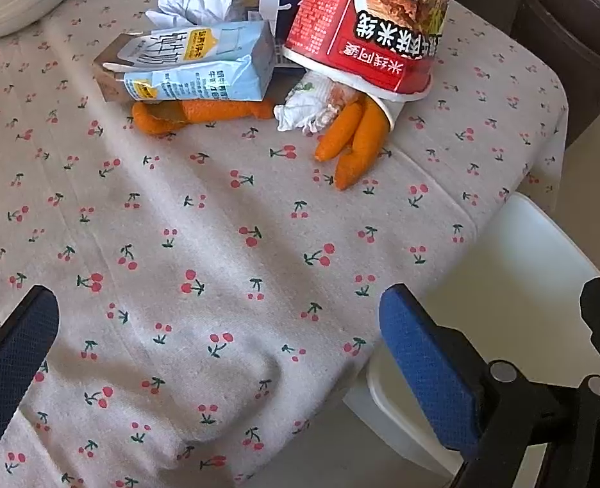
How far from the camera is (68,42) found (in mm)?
290

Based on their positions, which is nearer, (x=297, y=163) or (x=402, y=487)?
(x=297, y=163)

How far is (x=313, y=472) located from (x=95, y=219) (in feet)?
1.389

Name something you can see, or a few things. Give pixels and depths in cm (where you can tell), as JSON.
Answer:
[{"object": "dark brown trash bin", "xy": [574, 45]}, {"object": "blue-and-white milk carton", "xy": [196, 64], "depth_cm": 21.4}, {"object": "cherry-print tablecloth", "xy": [158, 250], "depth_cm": 23.2}, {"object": "red instant-noodle tub", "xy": [369, 22], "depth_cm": 20.7}, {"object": "small wrapper", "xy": [305, 99], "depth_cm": 24.6}]

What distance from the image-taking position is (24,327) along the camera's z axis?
79 millimetres

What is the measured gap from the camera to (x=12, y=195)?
234 mm

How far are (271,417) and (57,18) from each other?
0.426 meters

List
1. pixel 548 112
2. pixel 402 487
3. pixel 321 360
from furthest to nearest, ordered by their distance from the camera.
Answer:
pixel 402 487
pixel 548 112
pixel 321 360

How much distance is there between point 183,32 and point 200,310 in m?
0.185

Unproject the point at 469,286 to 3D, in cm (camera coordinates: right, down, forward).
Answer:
(20.2, 5.6, 43.8)

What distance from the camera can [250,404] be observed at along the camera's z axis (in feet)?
0.678

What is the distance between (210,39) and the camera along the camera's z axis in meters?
0.227

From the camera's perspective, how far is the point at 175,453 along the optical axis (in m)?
0.188

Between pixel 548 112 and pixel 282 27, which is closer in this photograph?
pixel 282 27

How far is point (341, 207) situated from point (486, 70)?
217mm

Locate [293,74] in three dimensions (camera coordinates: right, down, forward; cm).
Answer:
(-0.2, -12.7, 27.9)

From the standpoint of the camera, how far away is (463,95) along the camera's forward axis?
0.297 metres

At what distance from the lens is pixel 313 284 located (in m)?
0.218
